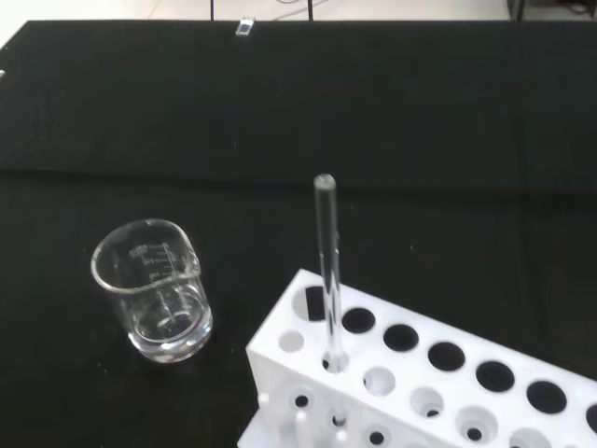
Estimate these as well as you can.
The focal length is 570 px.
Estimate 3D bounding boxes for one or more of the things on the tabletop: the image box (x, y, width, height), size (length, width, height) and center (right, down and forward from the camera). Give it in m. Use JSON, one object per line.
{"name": "clear glass beaker", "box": [91, 219, 122, 144], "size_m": [0.067, 0.067, 0.098], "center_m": [-0.106, 0.054, 0.434]}

